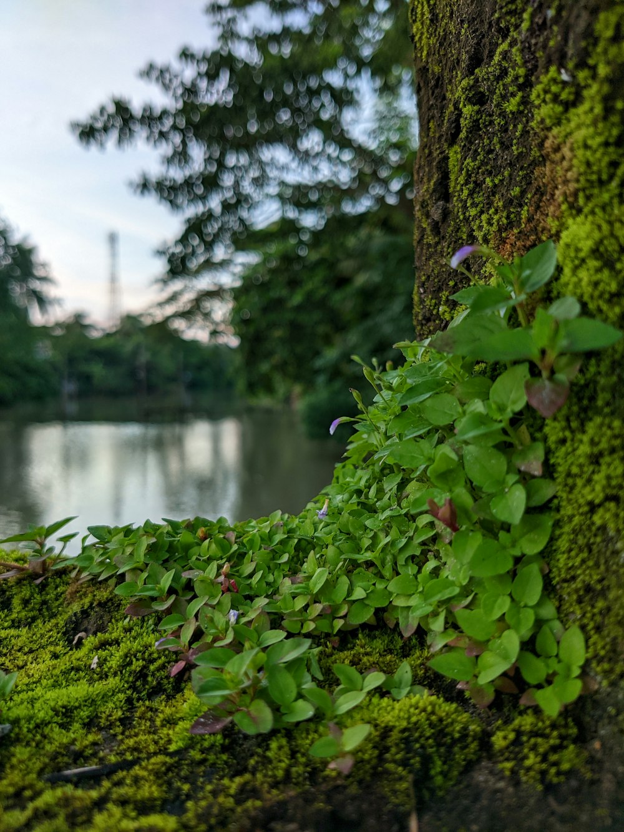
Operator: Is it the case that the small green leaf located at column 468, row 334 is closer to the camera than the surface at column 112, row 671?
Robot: Yes.
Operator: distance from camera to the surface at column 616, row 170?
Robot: Roughly 19.4 cm.
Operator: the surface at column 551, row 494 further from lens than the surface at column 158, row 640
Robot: No.
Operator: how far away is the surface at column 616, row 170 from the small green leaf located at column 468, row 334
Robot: Roughly 6.2 cm.
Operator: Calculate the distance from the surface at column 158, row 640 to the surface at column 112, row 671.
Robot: Roughly 1.8 cm.
